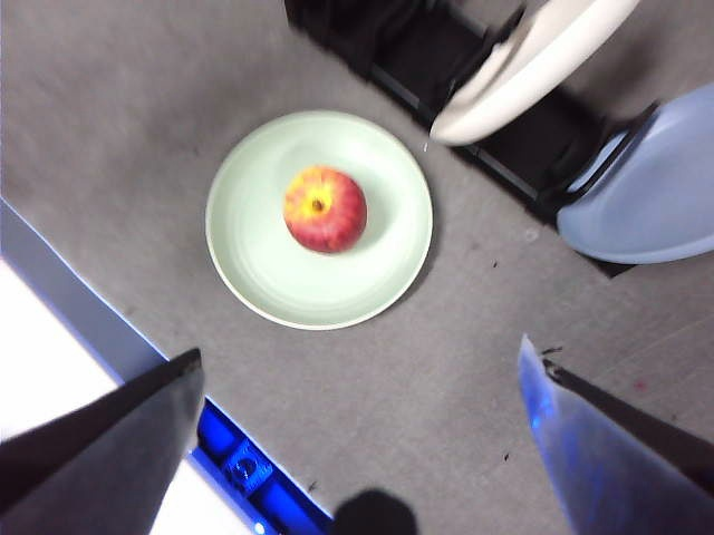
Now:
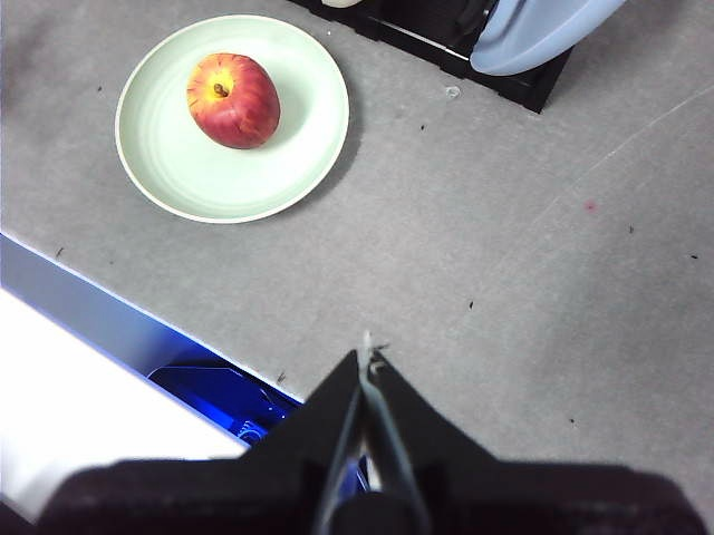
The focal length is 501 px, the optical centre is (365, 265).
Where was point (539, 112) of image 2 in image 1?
[611, 277]
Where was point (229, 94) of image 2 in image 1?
[325, 210]
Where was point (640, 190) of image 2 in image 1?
[691, 379]
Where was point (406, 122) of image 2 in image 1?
[481, 255]
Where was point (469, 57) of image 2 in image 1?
[556, 213]
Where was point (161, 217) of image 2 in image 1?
[230, 298]
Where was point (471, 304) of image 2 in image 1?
[506, 457]
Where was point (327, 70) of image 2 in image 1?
[416, 190]
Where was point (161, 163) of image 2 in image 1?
[242, 246]
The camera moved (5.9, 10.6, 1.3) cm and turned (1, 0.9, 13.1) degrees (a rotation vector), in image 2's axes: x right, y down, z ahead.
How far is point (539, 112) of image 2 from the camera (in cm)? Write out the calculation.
Match in image 1: (611, 277)
Lens distortion: small
Without the rotation = (611, 277) rotated by (-1, -0.9, -13.1) degrees = (599, 231)
Shift in y = 231 - 112 = 119 px
Pixels from centre = 231 - 265 = -34 px
Depth = (focal length × move down - pixels from centre × move ahead) / shift = (501 × 10.6 - (-34) × 1.3) / 119 = (5310.6 - (-44.2)) / 119 = 5354.8 / 119 = 45.0 cm
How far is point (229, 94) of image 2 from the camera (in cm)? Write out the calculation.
Match in image 1: (325, 210)
Lens distortion: small
Without the rotation = (325, 210) rotated by (-1, -0.9, -13.1) degrees = (307, 230)
Shift in y = 230 - 94 = 136 px
Pixels from centre = 230 - 265 = -35 px
Depth = (focal length × move down - pixels from centre × move ahead) / shift = (501 × 10.6 - (-35) × 1.3) / 136 = (5310.6 - (-45.5)) / 136 = 5356.1 / 136 = 39.4 cm
